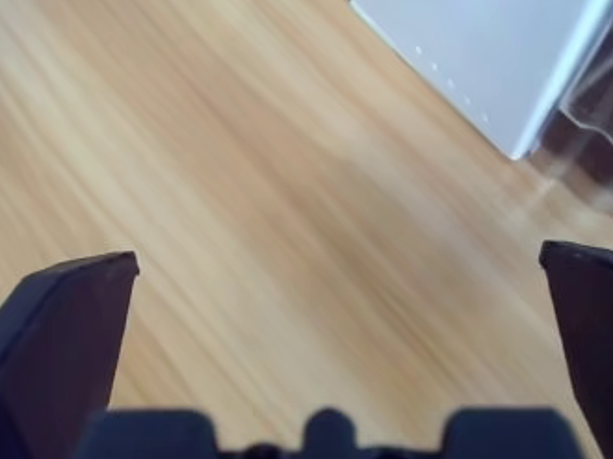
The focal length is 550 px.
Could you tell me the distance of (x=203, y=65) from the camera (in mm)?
321

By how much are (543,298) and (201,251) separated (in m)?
0.18

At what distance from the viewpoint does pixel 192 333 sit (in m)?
0.29

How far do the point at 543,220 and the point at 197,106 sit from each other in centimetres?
19.4

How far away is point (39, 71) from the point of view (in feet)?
1.12

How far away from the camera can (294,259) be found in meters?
0.29

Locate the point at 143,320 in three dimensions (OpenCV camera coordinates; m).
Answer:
(-0.088, 0.049, 0.298)

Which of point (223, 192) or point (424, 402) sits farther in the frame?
point (223, 192)

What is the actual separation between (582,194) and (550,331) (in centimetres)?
6.8

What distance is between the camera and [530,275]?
0.866 ft

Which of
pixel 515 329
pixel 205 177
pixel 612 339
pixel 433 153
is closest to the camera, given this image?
pixel 612 339

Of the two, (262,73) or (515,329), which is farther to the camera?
(262,73)

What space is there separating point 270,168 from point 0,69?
181mm

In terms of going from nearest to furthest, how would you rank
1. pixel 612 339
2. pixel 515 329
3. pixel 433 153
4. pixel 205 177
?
pixel 612 339 < pixel 515 329 < pixel 433 153 < pixel 205 177

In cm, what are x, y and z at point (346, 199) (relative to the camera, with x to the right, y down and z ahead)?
(2.1, -1.5, 29.0)

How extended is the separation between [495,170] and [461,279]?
0.06 m

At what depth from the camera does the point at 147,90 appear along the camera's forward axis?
0.33m

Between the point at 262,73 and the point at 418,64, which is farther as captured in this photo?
the point at 262,73

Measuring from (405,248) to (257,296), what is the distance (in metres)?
0.08

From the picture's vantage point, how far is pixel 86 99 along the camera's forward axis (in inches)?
13.06

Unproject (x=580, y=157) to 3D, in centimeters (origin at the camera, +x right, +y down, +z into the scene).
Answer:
(11.6, -3.1, 23.4)

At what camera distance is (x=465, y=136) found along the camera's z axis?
0.28 meters

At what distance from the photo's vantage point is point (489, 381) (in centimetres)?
25.7
